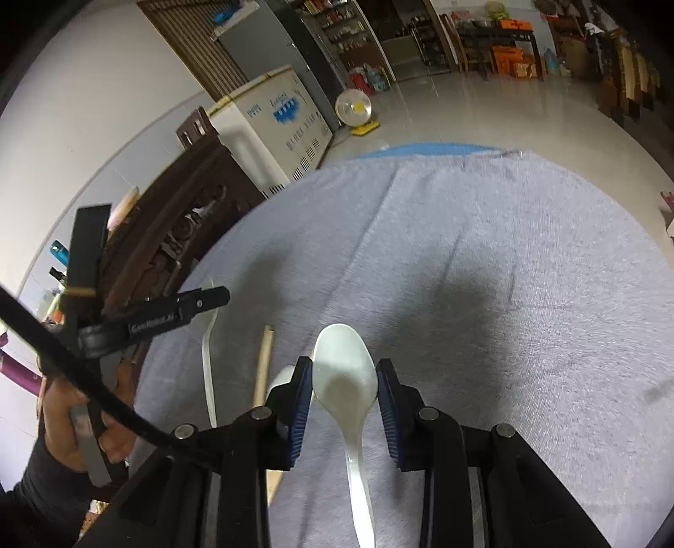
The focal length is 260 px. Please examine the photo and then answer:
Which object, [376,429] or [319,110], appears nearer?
[376,429]

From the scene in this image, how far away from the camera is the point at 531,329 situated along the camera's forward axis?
172 mm

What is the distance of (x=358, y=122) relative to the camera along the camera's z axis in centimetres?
191.6

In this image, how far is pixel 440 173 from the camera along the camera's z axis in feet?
1.05

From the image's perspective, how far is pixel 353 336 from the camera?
141mm

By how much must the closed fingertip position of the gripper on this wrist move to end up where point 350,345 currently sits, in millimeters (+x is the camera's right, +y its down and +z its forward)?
(4, -11, 9)

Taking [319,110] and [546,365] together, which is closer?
[546,365]

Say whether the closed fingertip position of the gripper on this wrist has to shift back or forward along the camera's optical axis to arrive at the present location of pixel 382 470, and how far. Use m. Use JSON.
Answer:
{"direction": "forward", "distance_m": 0.038}

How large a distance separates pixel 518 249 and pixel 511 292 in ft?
0.17

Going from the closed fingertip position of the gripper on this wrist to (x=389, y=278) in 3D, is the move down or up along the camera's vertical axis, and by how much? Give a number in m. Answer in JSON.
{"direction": "up", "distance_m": 0.056}

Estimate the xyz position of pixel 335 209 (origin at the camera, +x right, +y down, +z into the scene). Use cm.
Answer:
(-0.9, -13.1, 37.3)

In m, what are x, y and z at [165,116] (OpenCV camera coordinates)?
(-1.264, -1.291, 1.185)

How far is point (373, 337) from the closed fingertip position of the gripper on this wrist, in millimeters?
111

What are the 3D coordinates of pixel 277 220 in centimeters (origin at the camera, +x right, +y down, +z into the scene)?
(-11.4, -13.6, 43.7)

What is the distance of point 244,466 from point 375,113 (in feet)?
9.83

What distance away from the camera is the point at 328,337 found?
13.9 centimetres

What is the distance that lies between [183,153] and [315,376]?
2.266 ft

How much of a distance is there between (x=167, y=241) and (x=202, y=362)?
36.8 centimetres

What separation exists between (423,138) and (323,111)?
1.05 metres

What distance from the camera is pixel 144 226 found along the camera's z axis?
447 millimetres

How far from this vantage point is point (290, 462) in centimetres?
6.5

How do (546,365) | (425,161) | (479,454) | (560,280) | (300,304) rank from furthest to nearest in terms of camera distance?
(425,161) > (300,304) > (560,280) > (546,365) > (479,454)

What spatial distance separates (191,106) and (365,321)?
2239mm

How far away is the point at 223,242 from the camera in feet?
1.64

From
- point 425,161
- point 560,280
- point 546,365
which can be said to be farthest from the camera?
point 425,161

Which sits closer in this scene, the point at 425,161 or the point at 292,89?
the point at 425,161

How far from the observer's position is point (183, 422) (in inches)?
11.04
